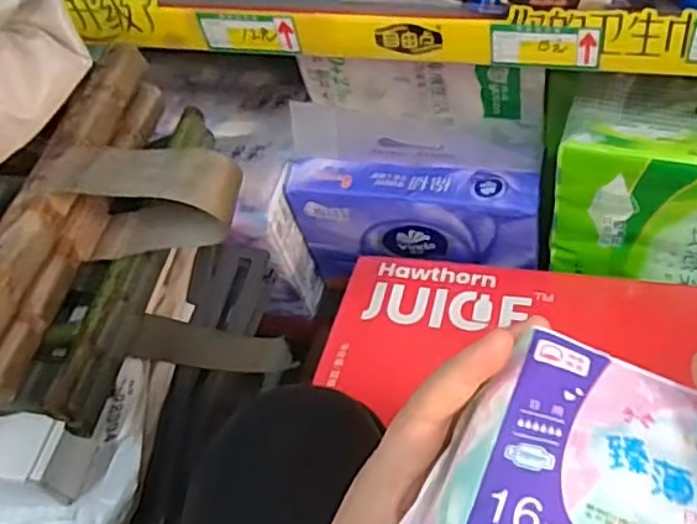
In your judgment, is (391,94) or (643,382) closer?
(643,382)

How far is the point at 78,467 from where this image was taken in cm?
58.6

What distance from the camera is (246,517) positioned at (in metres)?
0.47

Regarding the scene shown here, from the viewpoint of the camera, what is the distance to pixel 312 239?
80.8 centimetres

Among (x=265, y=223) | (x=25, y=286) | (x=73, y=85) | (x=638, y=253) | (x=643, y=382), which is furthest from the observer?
(x=265, y=223)

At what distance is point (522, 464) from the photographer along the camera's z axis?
21.4cm

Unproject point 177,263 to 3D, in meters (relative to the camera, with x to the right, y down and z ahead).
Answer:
(-0.158, 0.002, 0.694)

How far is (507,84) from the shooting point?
70.9 cm

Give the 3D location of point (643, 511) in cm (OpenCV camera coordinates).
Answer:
(9.2, 7.8, 20.2)

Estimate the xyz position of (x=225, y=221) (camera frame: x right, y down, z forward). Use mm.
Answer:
(-85, -29, 518)

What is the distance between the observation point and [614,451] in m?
0.22

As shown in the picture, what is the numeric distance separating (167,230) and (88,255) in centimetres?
6.4

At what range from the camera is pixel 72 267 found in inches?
21.66

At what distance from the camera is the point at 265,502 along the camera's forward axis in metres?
0.48

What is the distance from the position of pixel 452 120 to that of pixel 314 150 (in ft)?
0.52

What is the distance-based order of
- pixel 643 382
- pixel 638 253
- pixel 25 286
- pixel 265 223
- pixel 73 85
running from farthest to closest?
pixel 265 223
pixel 638 253
pixel 73 85
pixel 25 286
pixel 643 382

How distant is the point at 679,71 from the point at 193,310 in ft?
1.58

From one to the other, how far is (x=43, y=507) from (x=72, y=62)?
34.3cm

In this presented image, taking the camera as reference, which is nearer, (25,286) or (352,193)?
(25,286)

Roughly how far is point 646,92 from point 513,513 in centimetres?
53.6

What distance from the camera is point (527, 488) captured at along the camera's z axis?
20.7cm

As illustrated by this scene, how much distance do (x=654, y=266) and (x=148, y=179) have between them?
478mm

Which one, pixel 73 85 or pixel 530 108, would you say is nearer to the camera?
pixel 73 85
